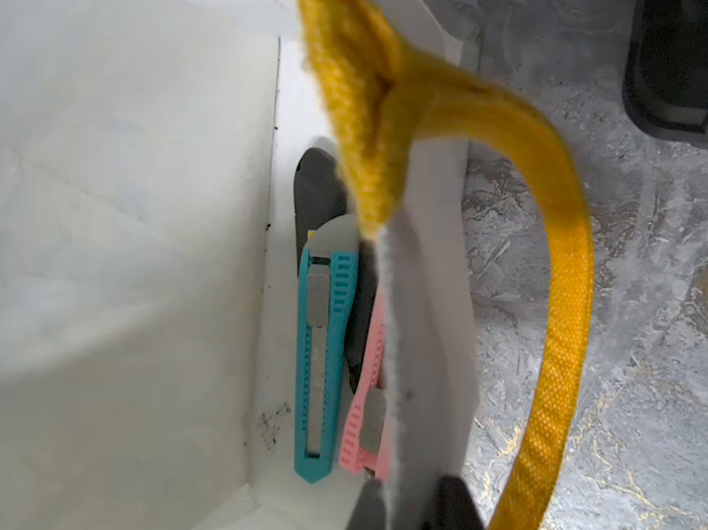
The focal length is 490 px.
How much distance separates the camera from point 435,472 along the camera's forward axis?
3.55 inches

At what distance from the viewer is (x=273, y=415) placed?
35.7 centimetres

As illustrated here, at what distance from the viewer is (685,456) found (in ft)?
0.766

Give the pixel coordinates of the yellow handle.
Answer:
[564, 291]

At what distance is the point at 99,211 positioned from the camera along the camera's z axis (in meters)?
0.291

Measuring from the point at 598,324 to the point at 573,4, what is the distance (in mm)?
168

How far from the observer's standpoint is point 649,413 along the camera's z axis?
242 millimetres

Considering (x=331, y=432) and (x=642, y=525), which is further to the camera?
(x=331, y=432)

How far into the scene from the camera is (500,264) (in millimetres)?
280

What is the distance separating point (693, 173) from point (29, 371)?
35.4 cm

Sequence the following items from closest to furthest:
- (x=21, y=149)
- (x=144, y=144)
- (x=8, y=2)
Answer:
1. (x=8, y=2)
2. (x=21, y=149)
3. (x=144, y=144)

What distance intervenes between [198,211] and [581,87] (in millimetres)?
241

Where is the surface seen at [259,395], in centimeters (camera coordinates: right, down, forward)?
(-6.2, 8.3, 36.3)

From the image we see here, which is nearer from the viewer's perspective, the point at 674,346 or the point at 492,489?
the point at 674,346

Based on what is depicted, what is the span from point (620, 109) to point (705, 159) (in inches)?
1.93

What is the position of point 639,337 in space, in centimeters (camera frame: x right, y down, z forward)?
(15.0, 3.5, 24.3)

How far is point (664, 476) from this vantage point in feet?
0.783

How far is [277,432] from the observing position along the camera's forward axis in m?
0.355
